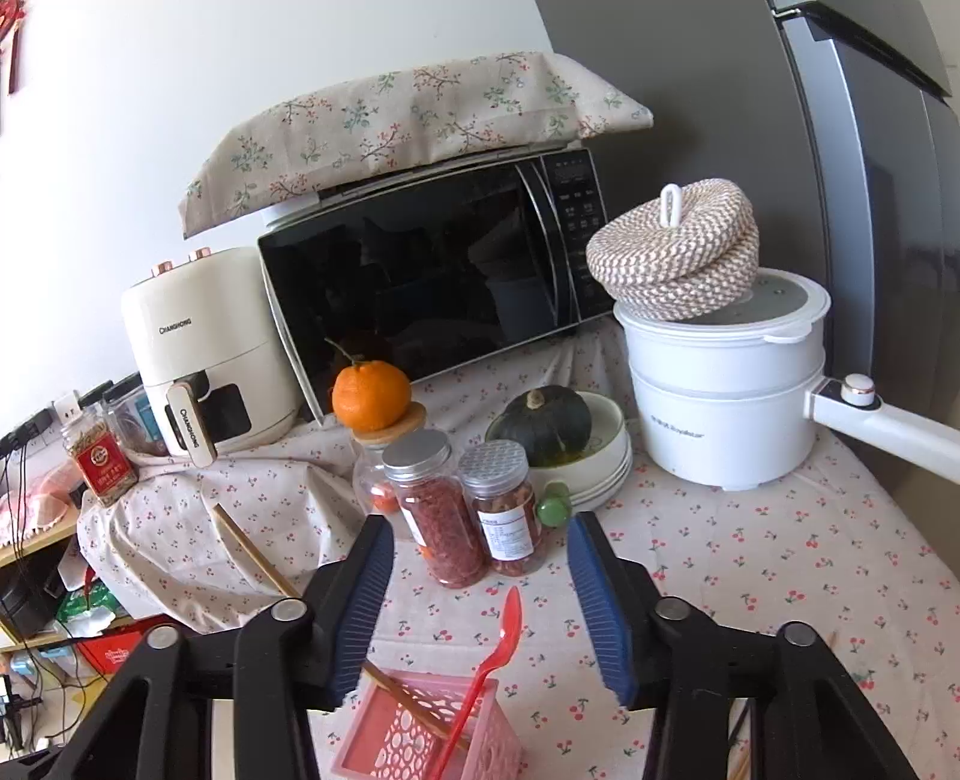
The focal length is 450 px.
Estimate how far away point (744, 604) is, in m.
0.290
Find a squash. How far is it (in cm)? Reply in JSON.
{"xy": [548, 420], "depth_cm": 44.4}
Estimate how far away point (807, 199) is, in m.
0.403
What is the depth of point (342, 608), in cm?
8.0
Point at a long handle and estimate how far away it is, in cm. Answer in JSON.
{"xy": [438, 726], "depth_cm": 23.3}
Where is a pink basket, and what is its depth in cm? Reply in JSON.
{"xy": [384, 743], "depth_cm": 20.4}
